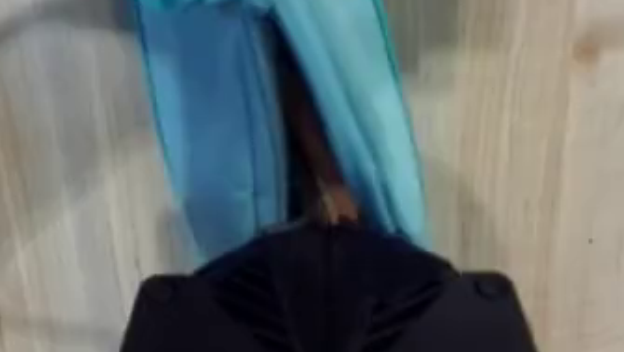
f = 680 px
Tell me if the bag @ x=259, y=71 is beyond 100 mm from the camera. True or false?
True.
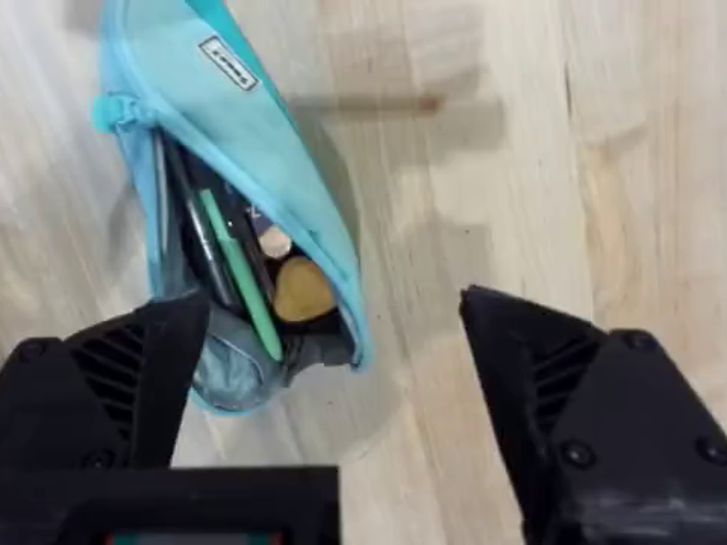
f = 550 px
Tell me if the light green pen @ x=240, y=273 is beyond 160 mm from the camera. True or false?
True.
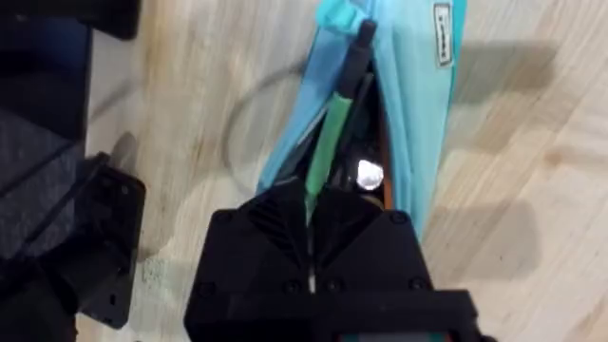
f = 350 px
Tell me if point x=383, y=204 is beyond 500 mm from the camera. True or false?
False.
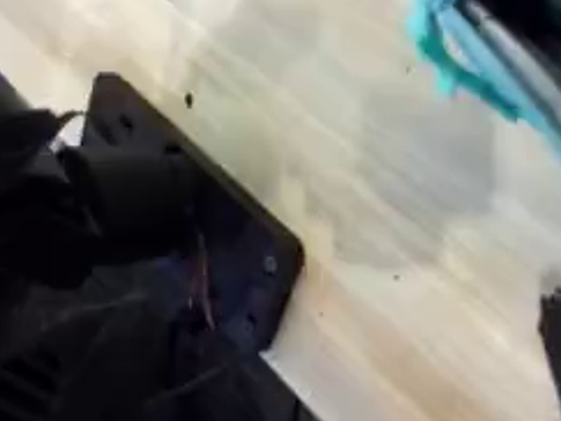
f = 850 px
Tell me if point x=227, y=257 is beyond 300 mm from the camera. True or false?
True.
